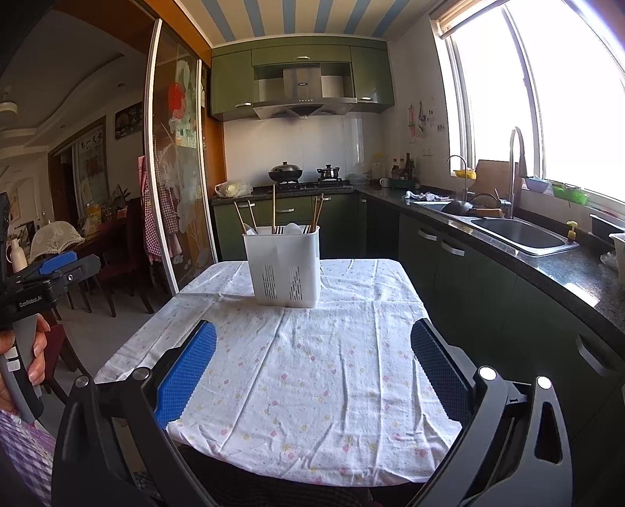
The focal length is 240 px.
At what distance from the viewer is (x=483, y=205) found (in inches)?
39.21

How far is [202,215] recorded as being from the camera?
1828 mm

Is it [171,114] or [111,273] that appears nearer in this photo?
[171,114]

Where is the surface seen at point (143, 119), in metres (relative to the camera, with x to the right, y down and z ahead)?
(-0.899, -0.745, 0.906)

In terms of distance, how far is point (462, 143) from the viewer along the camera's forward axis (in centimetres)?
133.2

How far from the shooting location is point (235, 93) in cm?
177.6

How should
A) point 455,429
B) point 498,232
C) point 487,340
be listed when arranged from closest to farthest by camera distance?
point 455,429, point 487,340, point 498,232

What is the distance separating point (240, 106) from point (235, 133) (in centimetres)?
45.0

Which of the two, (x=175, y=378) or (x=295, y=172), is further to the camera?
(x=295, y=172)

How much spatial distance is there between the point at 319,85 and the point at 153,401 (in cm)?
246.5

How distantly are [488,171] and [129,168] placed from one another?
11.503ft

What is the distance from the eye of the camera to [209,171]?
2.01m

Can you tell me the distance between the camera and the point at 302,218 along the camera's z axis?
207.5cm

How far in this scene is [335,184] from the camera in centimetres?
219.9

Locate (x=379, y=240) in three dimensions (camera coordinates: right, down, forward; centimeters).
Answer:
(46.3, -11.7, 158.1)

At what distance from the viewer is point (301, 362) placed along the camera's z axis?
1.122 ft

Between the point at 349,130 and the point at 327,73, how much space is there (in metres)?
0.70
